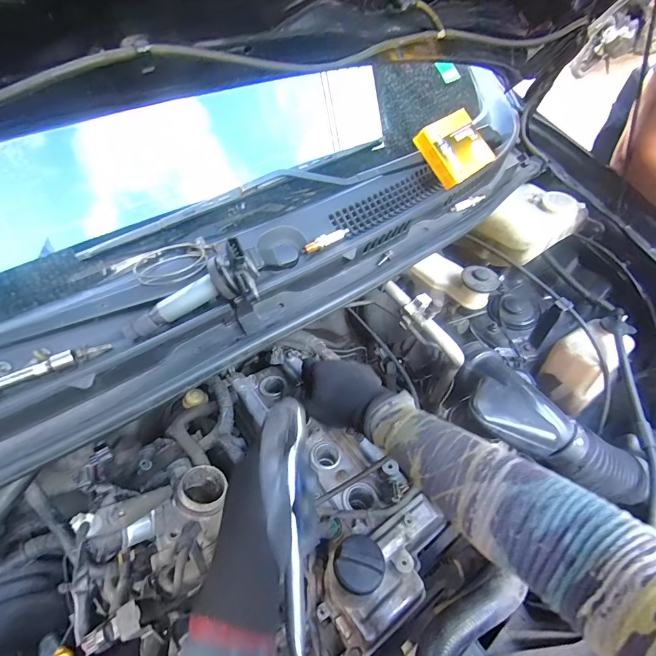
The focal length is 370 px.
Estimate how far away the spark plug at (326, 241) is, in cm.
46.4
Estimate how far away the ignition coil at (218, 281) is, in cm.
36.8
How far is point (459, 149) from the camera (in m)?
0.524
